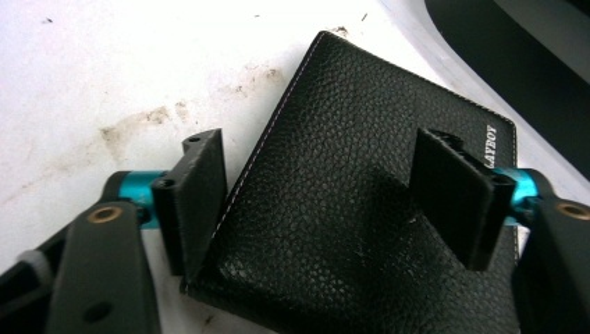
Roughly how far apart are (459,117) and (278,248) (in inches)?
3.46

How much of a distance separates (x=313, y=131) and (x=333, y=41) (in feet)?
0.149

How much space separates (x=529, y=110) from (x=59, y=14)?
0.220 m

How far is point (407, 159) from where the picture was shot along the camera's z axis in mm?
102

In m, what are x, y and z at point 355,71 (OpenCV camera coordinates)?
(0.023, -0.036, 0.115)

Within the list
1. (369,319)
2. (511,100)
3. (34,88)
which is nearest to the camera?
(369,319)

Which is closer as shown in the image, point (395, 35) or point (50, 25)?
point (50, 25)

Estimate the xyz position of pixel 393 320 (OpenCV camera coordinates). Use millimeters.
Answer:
(26, 40, 78)

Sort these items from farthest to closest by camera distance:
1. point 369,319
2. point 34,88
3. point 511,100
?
point 511,100 → point 34,88 → point 369,319

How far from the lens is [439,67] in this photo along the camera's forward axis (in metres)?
0.159

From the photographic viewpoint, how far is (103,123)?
108mm

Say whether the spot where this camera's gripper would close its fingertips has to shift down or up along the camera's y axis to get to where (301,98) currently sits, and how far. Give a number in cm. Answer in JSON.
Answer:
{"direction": "up", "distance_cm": 3.0}

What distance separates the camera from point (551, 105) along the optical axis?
14.0 centimetres

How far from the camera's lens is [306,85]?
0.106 m

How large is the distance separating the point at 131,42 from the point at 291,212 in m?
0.104

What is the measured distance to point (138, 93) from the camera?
11.7cm

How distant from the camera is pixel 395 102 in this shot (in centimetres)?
11.2

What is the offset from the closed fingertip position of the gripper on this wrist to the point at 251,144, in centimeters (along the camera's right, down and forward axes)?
(-2.5, -1.5, 0.4)

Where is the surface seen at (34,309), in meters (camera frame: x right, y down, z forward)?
(-0.046, 0.025, 0.053)

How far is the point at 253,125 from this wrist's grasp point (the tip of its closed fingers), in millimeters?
35

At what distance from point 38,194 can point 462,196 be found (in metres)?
0.122

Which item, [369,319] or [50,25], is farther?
[50,25]

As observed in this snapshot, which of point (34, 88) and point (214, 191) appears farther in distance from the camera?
point (34, 88)

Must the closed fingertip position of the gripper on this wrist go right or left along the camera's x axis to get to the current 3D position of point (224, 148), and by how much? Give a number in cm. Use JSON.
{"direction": "left", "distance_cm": 3.5}

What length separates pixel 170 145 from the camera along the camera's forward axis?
110mm

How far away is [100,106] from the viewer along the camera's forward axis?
0.111 m

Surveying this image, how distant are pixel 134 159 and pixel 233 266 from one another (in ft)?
0.185
